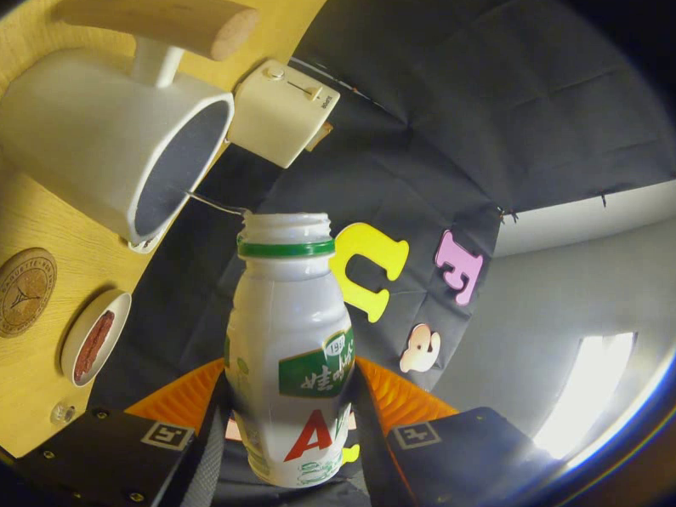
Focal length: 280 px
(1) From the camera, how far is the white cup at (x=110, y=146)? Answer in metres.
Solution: About 0.051 metres.
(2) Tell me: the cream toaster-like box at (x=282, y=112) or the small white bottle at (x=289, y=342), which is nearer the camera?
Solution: The closer one is the small white bottle.
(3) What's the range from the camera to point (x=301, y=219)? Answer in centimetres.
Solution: Point (x=301, y=219) sits about 10.0 centimetres away.
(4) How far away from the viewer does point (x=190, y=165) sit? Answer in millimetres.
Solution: Estimated at 116 millimetres.
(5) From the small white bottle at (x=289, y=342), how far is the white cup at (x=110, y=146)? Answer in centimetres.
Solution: 9.3 centimetres or so.
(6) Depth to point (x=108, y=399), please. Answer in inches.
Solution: Its depth is about 19.2 inches.
